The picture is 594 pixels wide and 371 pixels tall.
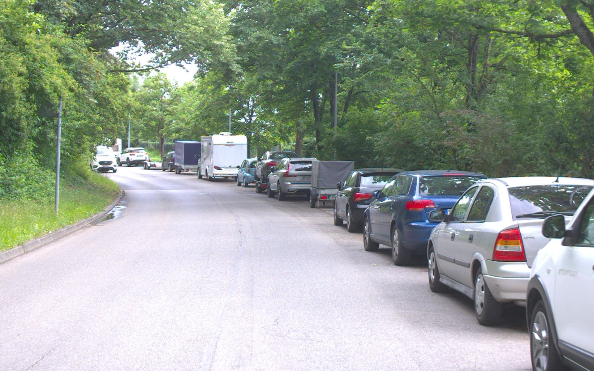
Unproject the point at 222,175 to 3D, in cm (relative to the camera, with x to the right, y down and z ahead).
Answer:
(-439, -36, 6420)

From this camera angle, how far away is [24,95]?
21190 millimetres

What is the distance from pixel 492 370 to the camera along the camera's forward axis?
8165 millimetres

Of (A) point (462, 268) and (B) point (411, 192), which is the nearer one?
(A) point (462, 268)

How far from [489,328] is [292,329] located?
1.86m

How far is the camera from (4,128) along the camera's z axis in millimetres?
23810

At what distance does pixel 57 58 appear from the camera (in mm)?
23060

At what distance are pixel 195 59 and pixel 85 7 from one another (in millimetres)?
11599

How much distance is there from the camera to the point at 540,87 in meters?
24.3

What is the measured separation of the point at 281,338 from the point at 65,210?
16219 mm

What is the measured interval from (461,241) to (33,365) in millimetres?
5009

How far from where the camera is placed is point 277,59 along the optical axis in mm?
43464

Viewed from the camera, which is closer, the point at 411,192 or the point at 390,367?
the point at 390,367

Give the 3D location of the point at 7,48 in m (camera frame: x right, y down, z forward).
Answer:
(-5.48, -2.53, 20.19)

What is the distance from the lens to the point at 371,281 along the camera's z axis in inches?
552

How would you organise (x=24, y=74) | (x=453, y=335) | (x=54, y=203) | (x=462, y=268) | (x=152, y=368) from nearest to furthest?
(x=152, y=368), (x=453, y=335), (x=462, y=268), (x=24, y=74), (x=54, y=203)

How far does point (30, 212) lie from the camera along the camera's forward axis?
2080 centimetres

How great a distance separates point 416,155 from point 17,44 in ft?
45.8

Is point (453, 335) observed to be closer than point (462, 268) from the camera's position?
Yes

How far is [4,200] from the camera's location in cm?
2257

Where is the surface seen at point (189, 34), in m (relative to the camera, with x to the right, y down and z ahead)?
(-3.78, -5.25, 38.00)

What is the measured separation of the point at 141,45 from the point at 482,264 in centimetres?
3024

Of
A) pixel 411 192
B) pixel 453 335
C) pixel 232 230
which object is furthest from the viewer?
pixel 232 230
